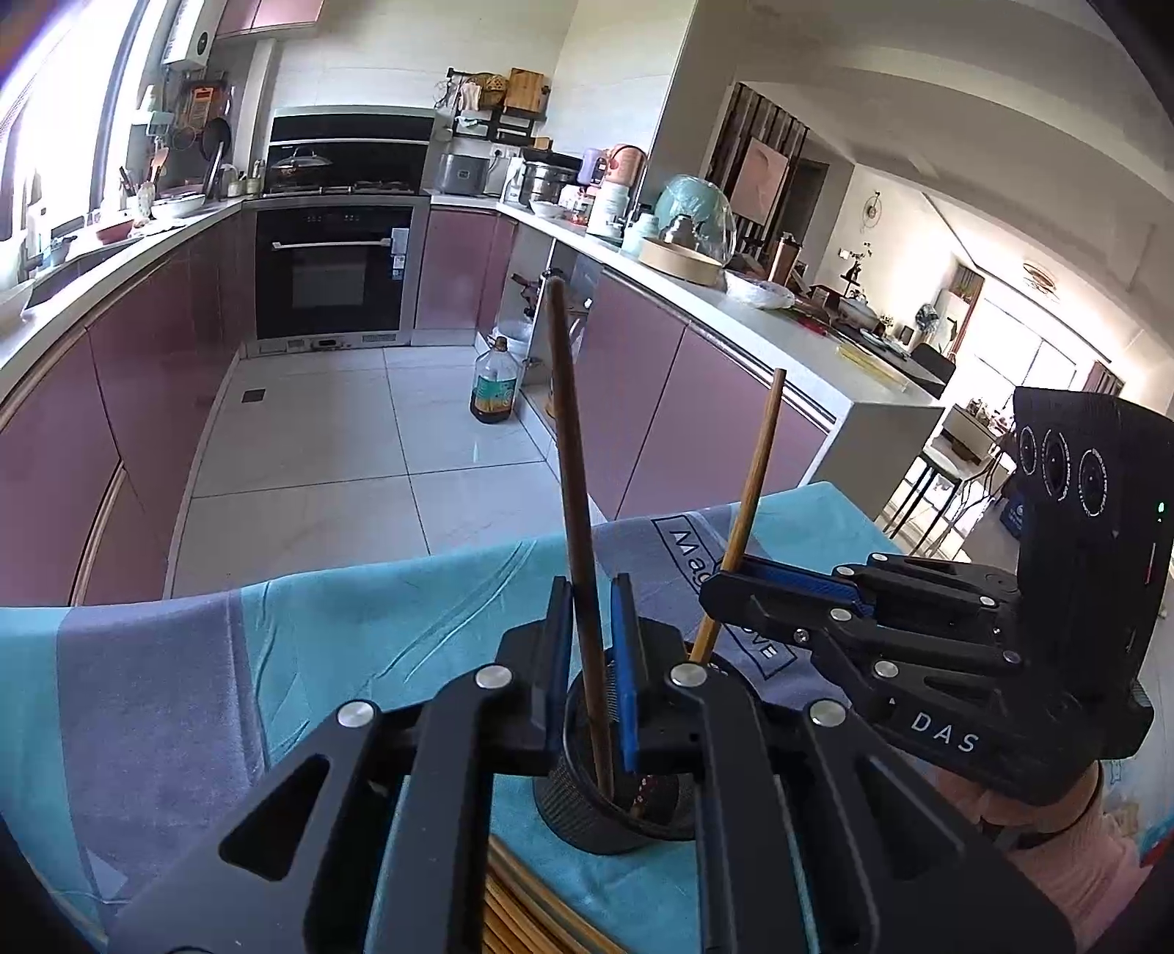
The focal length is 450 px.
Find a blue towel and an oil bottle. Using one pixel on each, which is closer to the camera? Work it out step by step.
Blue towel: pixel (294, 661), depth ≈ 20.4 cm
Oil bottle: pixel (496, 390), depth ≈ 167.3 cm
Comparison: 20.4 < 167.3
Answer: blue towel
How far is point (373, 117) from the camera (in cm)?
155.2
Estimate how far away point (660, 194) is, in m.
1.470
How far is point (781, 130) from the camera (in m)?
2.674
